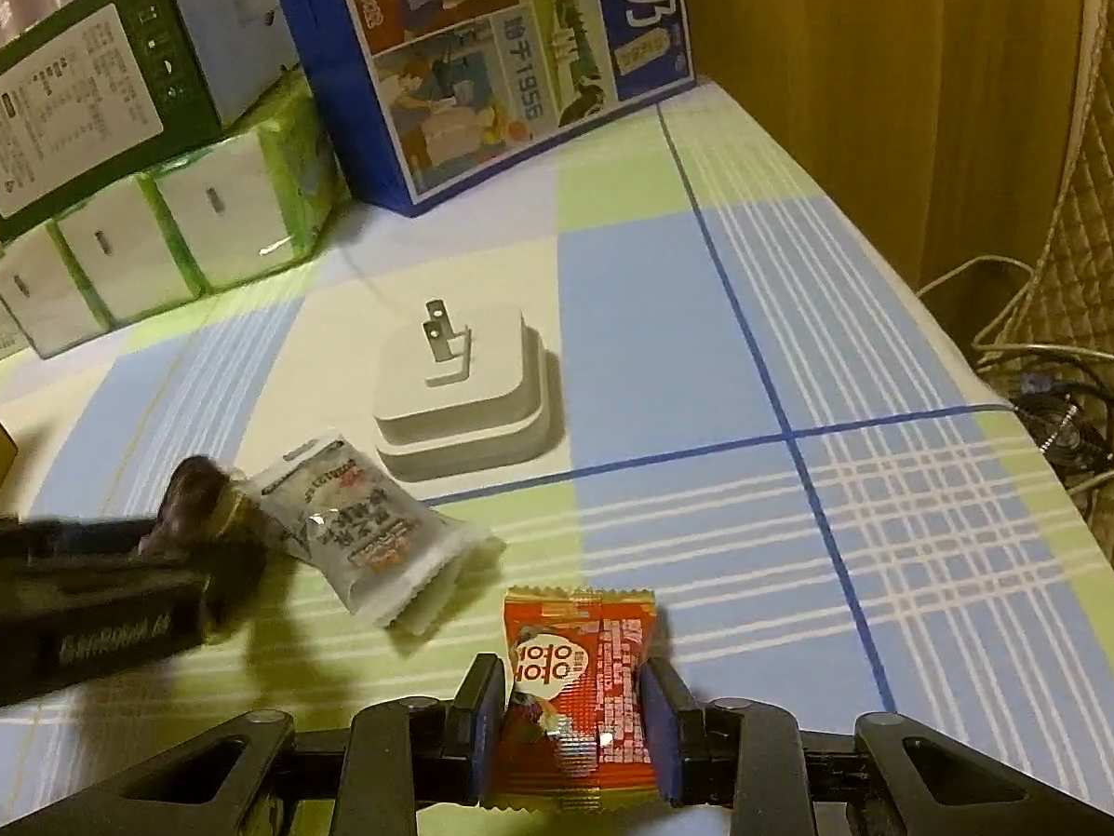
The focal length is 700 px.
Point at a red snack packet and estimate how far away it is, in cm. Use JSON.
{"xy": [570, 734], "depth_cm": 13.3}
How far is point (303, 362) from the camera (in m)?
0.320
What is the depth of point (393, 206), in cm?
41.3
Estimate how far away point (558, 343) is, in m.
0.292
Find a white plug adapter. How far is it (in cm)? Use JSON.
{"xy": [462, 397], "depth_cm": 23.4}
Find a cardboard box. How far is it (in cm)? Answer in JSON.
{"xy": [472, 15], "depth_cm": 34.8}
